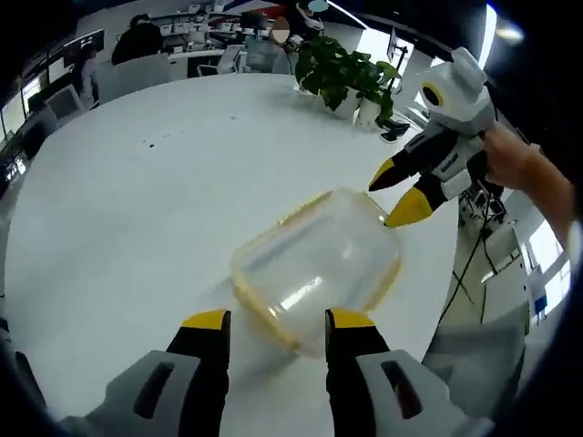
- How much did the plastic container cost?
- Can't tell from the photo
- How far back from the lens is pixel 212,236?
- ~22.0 cm
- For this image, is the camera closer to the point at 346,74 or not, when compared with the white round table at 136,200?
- No
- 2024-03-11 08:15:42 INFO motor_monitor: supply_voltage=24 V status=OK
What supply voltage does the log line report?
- 24 V
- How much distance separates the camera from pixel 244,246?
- ~22.4 cm
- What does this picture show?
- A gripper's yellow-tipped fingers face a clear plastic container on a white table, with a second gripper held at the right and an office with plants behind.
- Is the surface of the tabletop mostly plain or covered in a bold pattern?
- Mostly plain
